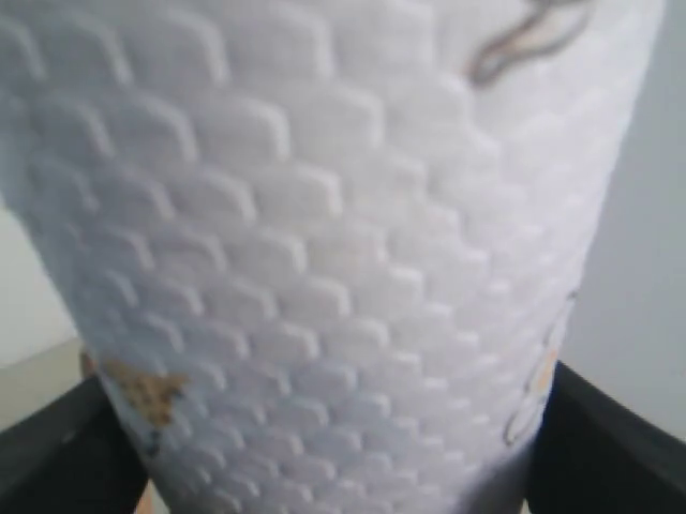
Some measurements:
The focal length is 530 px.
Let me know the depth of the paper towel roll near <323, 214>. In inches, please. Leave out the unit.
1.9
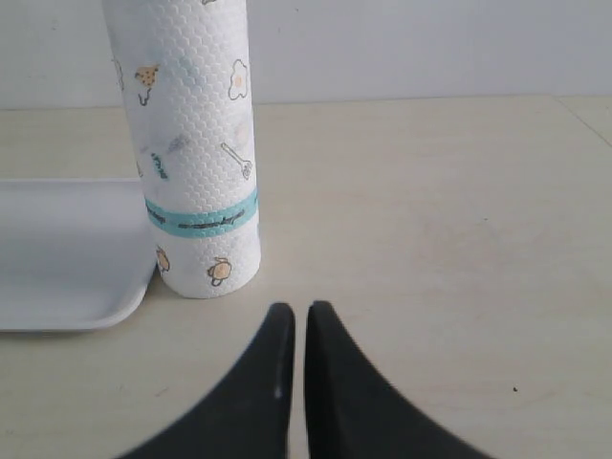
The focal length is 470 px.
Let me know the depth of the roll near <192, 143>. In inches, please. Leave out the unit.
11.6
